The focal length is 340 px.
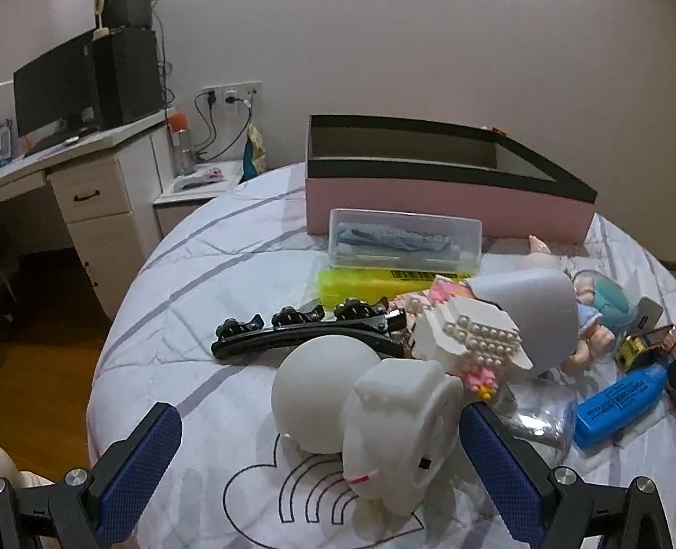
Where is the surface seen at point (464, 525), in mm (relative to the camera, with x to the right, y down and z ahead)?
(47, 87, 88)

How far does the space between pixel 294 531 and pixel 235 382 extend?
7.2 centimetres

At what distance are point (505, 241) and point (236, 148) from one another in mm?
1298

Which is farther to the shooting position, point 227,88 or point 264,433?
point 227,88

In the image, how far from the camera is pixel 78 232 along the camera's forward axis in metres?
0.898

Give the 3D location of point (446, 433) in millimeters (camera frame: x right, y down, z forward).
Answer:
(35, 49, 93)

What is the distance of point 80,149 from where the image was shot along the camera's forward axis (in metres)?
0.737

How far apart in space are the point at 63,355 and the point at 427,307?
57.60 inches

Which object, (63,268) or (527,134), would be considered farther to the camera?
(63,268)

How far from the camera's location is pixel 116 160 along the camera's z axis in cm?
79.2

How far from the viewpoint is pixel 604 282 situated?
7.12 inches

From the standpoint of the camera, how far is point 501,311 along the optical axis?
0.383ft

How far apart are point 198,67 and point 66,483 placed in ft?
4.861

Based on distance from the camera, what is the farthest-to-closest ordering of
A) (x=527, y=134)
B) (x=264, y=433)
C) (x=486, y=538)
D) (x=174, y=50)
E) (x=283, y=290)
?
(x=527, y=134)
(x=174, y=50)
(x=283, y=290)
(x=264, y=433)
(x=486, y=538)

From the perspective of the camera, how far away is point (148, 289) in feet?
0.640

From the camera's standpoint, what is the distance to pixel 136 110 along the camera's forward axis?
0.942 meters

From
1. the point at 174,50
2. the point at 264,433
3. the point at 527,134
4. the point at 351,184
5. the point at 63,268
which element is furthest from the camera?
the point at 63,268

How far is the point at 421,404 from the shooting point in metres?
0.083

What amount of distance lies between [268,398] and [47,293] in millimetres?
1921

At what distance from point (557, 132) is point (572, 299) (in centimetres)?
172.6

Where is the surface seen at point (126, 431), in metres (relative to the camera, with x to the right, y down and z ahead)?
(-0.092, 0.066, 0.112)

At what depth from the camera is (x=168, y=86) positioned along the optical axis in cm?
113.0

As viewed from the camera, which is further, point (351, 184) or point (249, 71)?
point (249, 71)
